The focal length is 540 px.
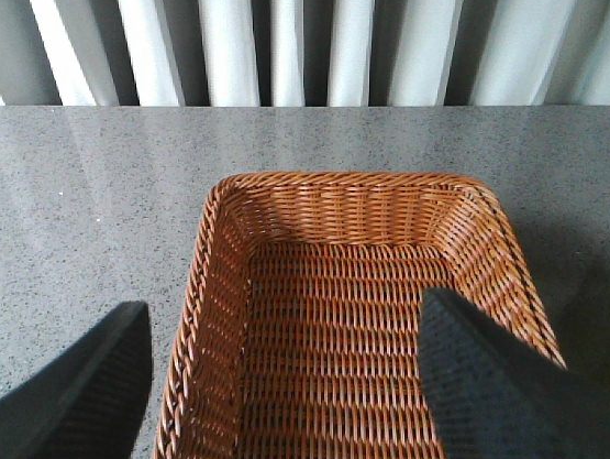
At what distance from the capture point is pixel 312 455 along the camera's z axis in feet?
1.192

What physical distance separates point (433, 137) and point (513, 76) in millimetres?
128

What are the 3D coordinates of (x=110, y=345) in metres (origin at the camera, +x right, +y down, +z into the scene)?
(-0.032, 0.019, 0.090)

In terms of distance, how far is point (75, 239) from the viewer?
1.670ft

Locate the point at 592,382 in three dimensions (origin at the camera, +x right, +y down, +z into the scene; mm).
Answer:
(211, 111, 410)

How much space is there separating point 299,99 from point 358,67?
3.32 inches

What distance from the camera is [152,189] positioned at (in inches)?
22.02

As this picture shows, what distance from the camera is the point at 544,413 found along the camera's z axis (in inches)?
2.85

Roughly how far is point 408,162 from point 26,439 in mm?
556

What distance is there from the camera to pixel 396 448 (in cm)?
36.6

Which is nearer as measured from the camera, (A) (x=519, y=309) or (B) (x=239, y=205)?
(A) (x=519, y=309)

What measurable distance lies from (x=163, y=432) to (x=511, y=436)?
0.273m

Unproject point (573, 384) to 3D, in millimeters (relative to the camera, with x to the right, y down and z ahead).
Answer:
(38, 22, 79)

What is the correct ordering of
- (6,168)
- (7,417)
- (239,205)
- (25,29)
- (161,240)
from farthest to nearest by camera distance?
(25,29) → (6,168) → (161,240) → (239,205) → (7,417)

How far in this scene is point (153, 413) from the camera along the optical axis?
379 mm

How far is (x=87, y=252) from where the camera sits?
0.498 metres

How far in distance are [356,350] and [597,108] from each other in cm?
47.6

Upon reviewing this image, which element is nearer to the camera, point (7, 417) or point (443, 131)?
point (7, 417)

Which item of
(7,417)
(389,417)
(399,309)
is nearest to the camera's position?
(7,417)

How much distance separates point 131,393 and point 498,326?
0.215 feet

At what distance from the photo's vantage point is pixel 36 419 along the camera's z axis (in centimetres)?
7.1

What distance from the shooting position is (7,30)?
0.618m

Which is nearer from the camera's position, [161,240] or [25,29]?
[161,240]
